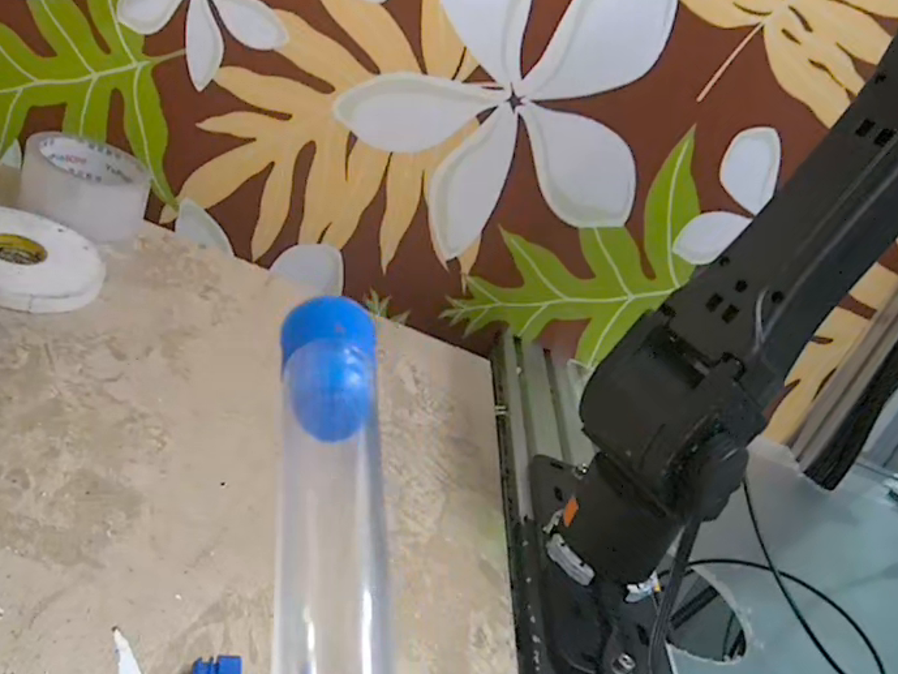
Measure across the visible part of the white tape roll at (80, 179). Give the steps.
Real size ≈ 9.3 cm
Edge pixels: (24, 157), (142, 212)
Apparent size = √((142 - 24)² + (212 - 157)²) = 130 px
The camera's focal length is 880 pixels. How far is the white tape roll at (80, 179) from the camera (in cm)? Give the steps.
Distance from the camera = focal length × real size / apparent size = 880 × 9.3 / 130 = 63.0 cm
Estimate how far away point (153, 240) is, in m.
0.716
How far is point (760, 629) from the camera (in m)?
0.571
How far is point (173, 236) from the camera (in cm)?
73.5
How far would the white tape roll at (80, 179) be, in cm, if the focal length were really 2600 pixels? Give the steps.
Distance from the camera = focal length × real size / apparent size = 2600 × 9.3 / 130 = 186.0 cm
